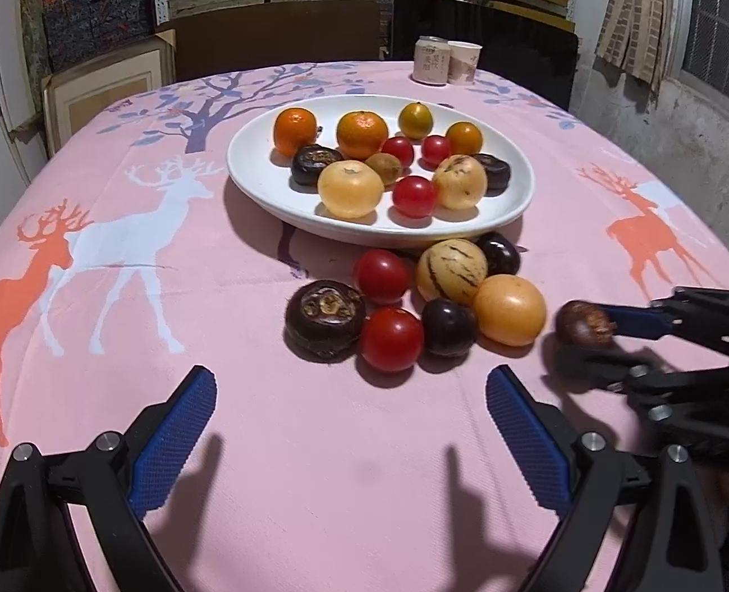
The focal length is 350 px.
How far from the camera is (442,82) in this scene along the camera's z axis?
1.750 ft

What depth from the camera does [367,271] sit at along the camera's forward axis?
0.603 feet

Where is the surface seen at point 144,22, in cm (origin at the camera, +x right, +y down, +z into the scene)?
(-89.6, -111.1, 85.2)

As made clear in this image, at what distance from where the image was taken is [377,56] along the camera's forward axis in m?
1.180

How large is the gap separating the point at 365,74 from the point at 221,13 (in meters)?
0.925

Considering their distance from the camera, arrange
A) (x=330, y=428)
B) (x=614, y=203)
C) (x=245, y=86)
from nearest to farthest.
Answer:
(x=330, y=428) → (x=614, y=203) → (x=245, y=86)

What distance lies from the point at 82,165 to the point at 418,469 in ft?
1.495

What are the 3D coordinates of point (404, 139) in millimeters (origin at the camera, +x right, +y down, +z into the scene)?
(35, -131, 269)

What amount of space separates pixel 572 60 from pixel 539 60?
0.238m

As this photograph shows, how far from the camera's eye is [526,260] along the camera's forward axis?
0.761 ft

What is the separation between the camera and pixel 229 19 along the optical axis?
0.926m

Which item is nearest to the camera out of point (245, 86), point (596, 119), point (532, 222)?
point (532, 222)

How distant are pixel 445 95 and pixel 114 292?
0.548 meters

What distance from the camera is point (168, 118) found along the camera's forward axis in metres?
0.383

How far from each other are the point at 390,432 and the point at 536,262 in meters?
0.165

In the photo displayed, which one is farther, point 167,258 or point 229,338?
point 167,258

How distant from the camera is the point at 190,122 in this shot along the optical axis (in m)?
0.370

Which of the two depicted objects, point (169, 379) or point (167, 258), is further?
point (167, 258)

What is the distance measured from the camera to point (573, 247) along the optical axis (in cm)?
24.7

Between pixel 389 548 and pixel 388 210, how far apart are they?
0.689ft

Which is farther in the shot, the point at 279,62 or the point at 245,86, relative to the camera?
the point at 279,62

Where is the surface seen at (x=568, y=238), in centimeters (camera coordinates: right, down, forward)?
(17.4, -4.6, 25.4)

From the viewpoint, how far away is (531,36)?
110.6cm
